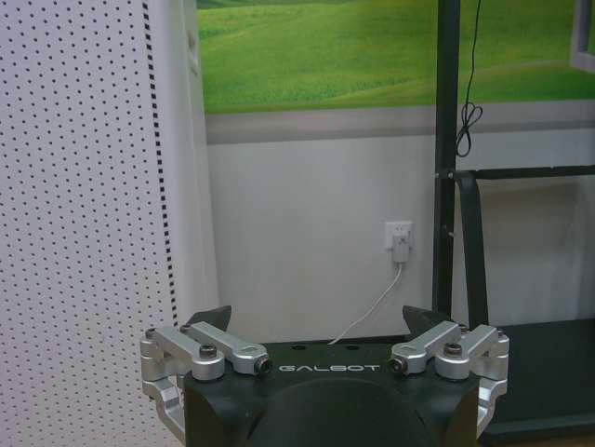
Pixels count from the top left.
<question>I want to know how far the surface at (x=513, y=241) is from the camera.</question>
<answer>~113.7 cm</answer>
<question>Depth to the surface at (x=422, y=110), please.</question>
<answer>~106.0 cm</answer>
<question>What distance is the surface at (x=334, y=192) from the camera at?</question>
<answer>~108.7 cm</answer>
<question>how far away is the surface at (x=290, y=252) from the camera in this shot</question>
<answer>~111.1 cm</answer>
<question>What's the distance from my viewpoint to the surface at (x=320, y=334)?</question>
<answer>~115.7 cm</answer>
<question>Which sits closer to the camera, the surface at (x=386, y=260) or the surface at (x=102, y=223), in this frame?</question>
<answer>the surface at (x=102, y=223)</answer>
<question>How far from the surface at (x=320, y=334) is the surface at (x=102, y=223)?</question>
<answer>~78.4 cm</answer>
